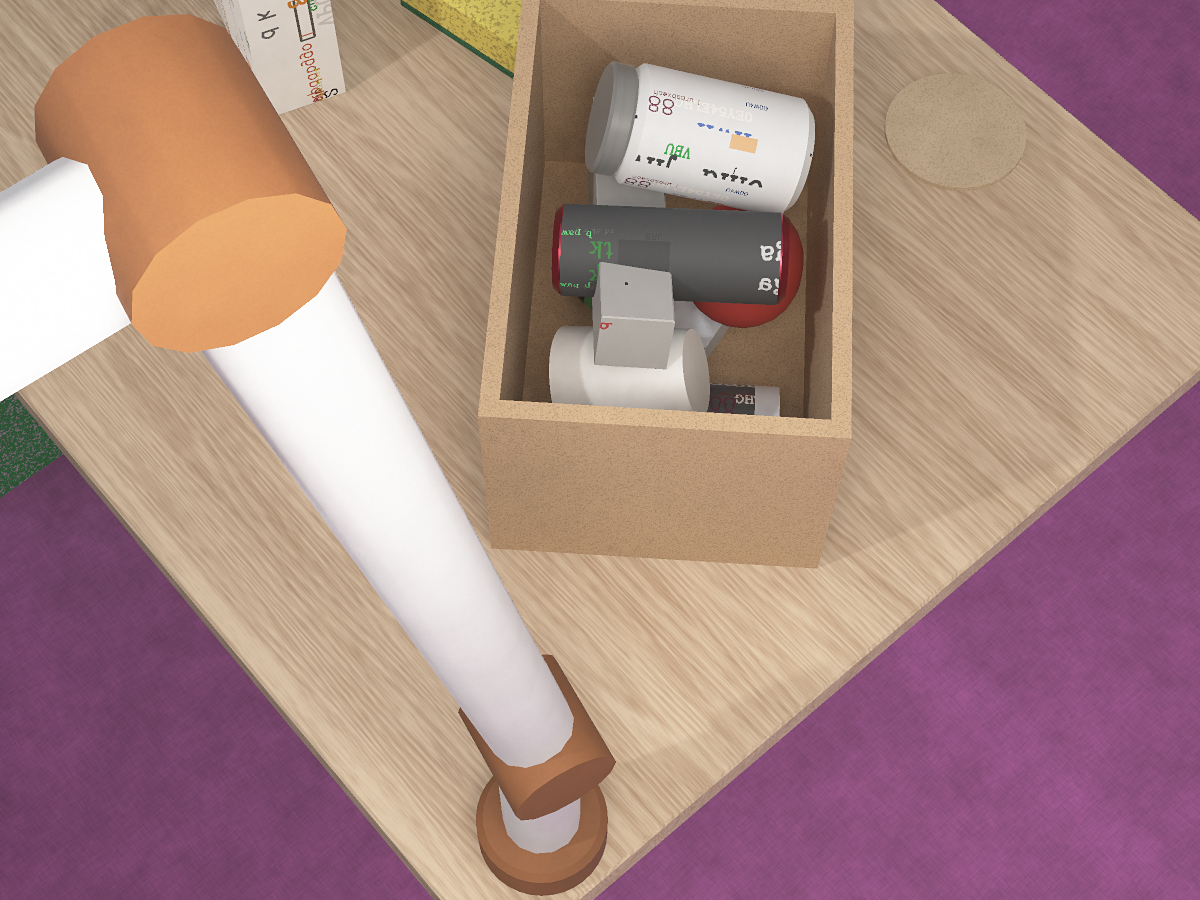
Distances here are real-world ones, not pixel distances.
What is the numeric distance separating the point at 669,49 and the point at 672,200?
12.8cm

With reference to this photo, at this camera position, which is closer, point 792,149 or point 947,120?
point 792,149

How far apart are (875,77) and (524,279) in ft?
1.095

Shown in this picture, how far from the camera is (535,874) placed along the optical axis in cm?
107.1

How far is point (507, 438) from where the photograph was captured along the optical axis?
3.508ft

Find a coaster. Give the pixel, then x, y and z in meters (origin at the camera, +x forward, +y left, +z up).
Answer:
(955, 132), at (1.342, -0.244, 0.218)

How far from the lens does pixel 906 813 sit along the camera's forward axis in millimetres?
2101

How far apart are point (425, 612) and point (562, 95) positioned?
61.7 centimetres

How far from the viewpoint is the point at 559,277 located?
1.113 metres

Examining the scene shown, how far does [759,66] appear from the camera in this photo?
1226mm

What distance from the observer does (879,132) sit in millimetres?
1346

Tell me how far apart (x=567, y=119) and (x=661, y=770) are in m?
0.435

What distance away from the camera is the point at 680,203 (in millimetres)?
1314

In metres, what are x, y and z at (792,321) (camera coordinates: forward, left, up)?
(1.272, -0.125, 0.084)

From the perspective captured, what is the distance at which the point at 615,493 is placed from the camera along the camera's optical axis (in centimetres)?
112.1

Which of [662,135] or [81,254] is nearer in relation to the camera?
[81,254]

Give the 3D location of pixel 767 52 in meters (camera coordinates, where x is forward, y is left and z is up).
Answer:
(1.214, -0.104, 0.247)

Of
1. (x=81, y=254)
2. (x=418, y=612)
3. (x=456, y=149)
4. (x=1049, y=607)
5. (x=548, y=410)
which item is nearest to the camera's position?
(x=81, y=254)
